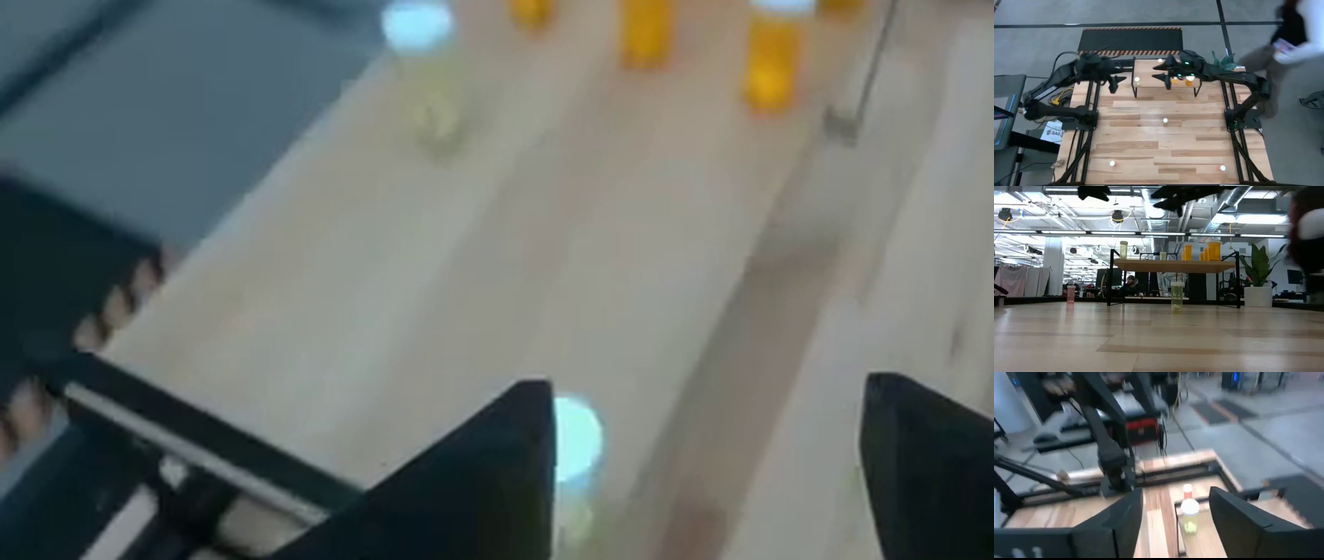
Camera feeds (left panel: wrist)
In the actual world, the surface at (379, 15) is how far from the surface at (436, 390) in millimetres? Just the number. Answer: 1832
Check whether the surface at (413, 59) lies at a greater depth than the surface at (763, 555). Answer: No
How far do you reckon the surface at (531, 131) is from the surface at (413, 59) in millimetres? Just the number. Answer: 66
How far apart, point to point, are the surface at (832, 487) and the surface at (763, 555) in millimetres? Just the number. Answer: 52
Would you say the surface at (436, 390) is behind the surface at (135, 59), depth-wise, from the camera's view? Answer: No
